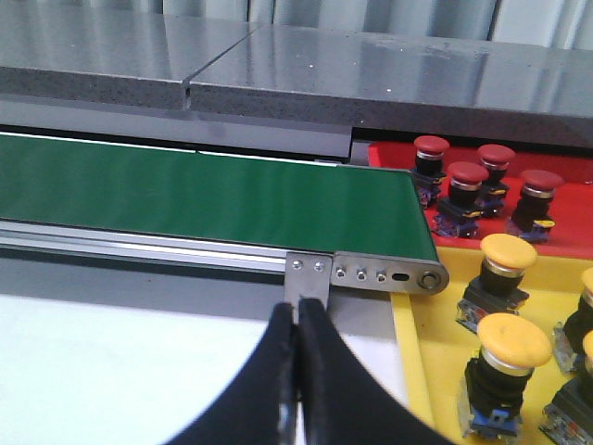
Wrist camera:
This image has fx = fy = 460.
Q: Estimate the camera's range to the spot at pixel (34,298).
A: 36.7cm.
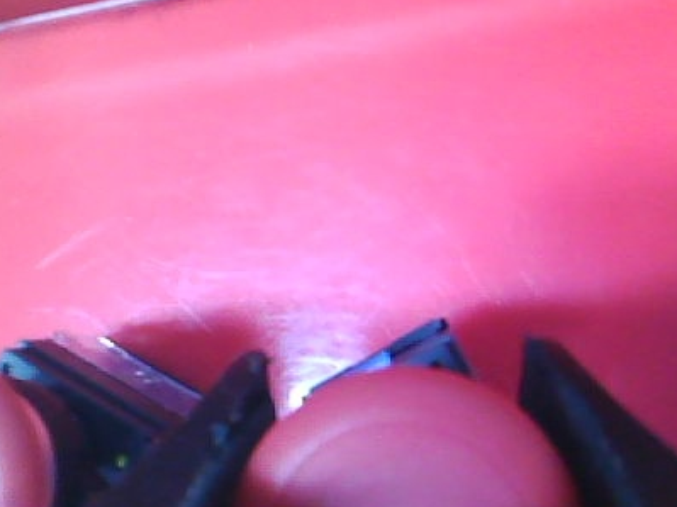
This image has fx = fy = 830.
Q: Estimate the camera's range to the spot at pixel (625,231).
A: 17.7cm.
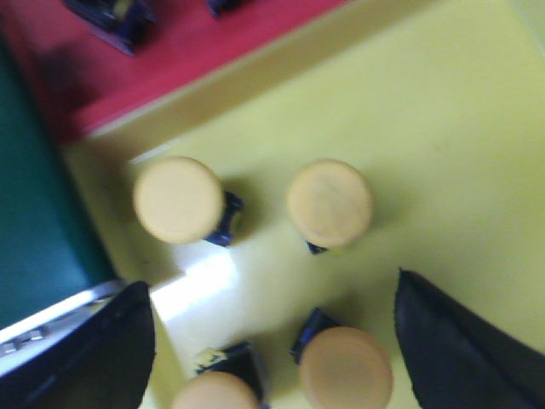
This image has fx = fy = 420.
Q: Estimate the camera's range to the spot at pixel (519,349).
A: 7.6cm.
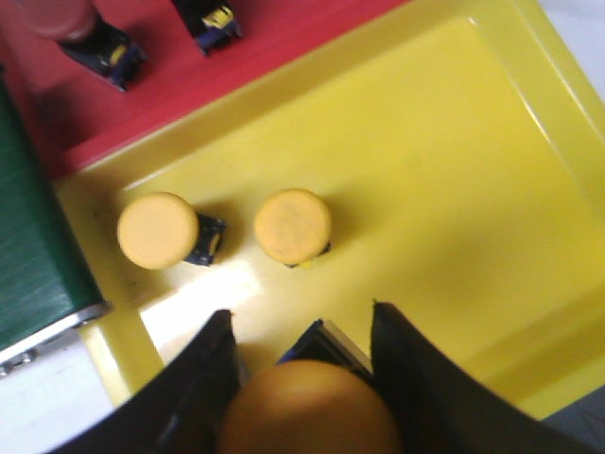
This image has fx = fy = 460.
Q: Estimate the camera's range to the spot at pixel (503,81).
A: 30.8cm.
